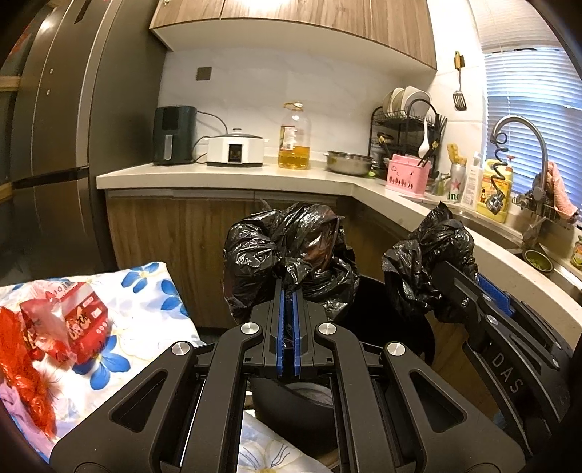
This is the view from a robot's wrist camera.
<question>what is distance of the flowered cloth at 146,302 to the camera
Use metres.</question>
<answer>0.311 m</answer>
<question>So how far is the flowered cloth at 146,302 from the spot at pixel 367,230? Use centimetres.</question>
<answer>63.3 cm</answer>
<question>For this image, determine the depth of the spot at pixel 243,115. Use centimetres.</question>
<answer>111.4 cm</answer>
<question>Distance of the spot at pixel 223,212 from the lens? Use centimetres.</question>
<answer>74.6 cm</answer>
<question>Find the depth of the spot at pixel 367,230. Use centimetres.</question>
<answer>68.1 cm</answer>
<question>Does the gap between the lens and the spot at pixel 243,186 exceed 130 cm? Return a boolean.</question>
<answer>false</answer>
